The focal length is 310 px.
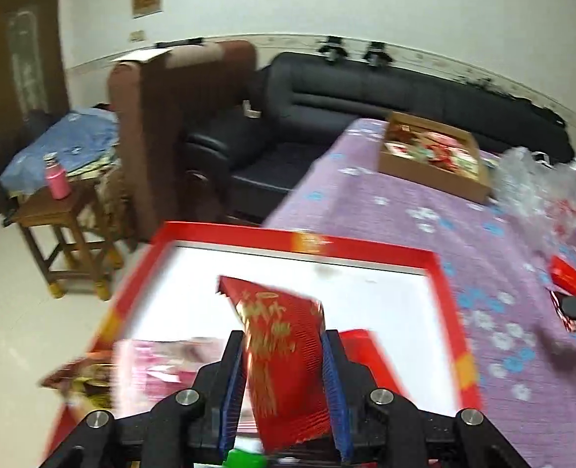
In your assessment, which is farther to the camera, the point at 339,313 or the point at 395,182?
the point at 395,182

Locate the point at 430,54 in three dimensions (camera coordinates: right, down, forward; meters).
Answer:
(0.793, -1.021, 1.354)

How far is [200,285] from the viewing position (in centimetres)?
25.4

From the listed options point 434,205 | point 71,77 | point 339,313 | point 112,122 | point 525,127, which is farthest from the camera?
point 71,77

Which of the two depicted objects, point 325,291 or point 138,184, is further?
point 138,184

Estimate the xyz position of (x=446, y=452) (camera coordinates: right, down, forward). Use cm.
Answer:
(4.4, 5.8, 5.9)

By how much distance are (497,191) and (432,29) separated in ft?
4.814

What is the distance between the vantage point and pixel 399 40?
1.377 meters

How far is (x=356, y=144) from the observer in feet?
1.836

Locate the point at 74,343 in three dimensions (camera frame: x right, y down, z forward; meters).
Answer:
(-0.889, 0.434, 0.982)

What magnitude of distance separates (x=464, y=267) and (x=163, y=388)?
1.055 feet

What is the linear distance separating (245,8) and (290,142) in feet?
3.246

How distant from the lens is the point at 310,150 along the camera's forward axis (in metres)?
1.477

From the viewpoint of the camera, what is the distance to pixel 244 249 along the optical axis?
0.286 metres

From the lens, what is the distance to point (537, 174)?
1.257ft

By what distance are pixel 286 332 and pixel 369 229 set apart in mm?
259

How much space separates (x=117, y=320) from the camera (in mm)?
196

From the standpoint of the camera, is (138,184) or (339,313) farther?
(138,184)

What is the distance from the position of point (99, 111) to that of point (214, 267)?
2.379m

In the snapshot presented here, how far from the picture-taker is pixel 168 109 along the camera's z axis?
44.52 inches

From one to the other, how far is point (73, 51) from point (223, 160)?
97.14 inches

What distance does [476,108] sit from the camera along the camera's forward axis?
124.8 cm

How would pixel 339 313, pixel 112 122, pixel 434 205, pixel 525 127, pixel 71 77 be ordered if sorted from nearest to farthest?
pixel 339 313 → pixel 434 205 → pixel 525 127 → pixel 112 122 → pixel 71 77
